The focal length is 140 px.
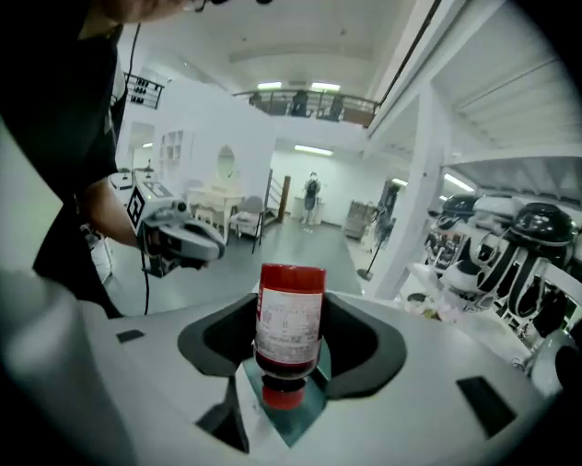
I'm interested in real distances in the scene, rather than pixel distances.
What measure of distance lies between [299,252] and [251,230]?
0.927 meters

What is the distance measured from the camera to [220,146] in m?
2.135

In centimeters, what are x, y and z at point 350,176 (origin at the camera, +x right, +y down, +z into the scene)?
(192.3, -182.9, 412.4)

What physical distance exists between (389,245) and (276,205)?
3.312 metres

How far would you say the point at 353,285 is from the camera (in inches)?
73.03

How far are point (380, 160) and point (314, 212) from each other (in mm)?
2792

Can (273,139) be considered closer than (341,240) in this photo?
Yes

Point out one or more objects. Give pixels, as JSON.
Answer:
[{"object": "bottle", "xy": [290, 319]}]

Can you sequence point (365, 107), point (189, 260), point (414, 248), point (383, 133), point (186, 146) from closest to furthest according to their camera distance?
1. point (189, 260)
2. point (414, 248)
3. point (383, 133)
4. point (186, 146)
5. point (365, 107)

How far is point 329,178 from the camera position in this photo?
4286mm

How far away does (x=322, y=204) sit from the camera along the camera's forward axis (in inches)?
169.66

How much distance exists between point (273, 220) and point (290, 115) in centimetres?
302.0

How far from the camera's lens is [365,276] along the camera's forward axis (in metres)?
2.442

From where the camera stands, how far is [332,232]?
13.571 ft

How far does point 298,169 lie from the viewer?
4.378 m

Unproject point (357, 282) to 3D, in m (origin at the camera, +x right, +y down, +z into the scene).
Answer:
(1.011, 0.754, 1.950)

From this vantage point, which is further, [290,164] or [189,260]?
[290,164]

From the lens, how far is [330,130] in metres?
3.013
